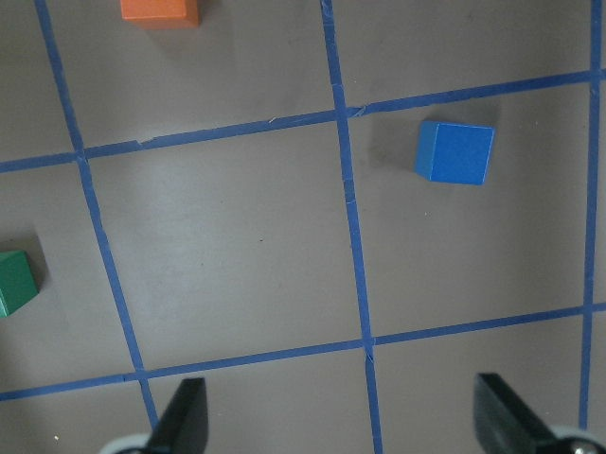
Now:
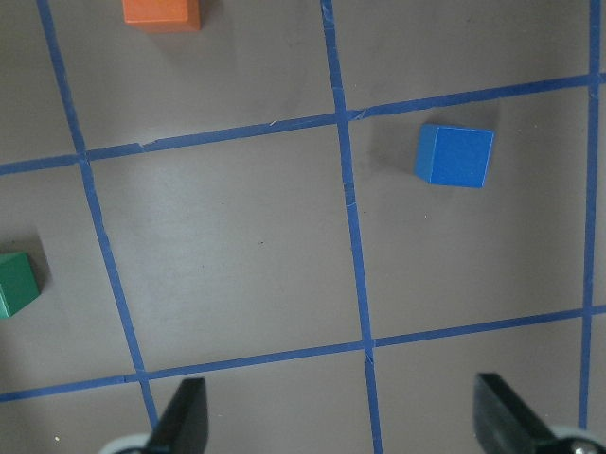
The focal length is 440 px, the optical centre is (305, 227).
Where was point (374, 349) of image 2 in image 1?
[374, 347]
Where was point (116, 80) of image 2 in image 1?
[114, 78]
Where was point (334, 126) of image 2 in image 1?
[334, 123]
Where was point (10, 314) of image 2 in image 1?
[9, 313]
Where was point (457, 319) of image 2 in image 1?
[458, 317]
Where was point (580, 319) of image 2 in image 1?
[581, 316]
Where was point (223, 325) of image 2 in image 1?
[223, 324]
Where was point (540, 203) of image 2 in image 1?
[540, 201]
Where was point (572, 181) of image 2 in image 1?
[573, 178]
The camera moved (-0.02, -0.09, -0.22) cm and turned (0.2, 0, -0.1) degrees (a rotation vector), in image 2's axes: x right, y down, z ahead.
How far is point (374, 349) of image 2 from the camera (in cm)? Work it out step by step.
Same point in image 1: (374, 347)
Lens distortion: small
Without the rotation = (374, 347) rotated by (-0.2, 0, 0.1) degrees = (374, 349)
Shift in x = 374 - 374 = 0 px, too small to triangulate
Estimated depth: about 47.4 cm
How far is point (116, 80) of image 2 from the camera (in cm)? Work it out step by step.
Same point in image 1: (114, 78)
Lens distortion: small
Without the rotation = (114, 78) rotated by (-0.2, 0, 0.1) degrees = (114, 79)
Shift in x = 114 - 116 = -2 px, too small to triangulate
Estimated depth: about 39.5 cm
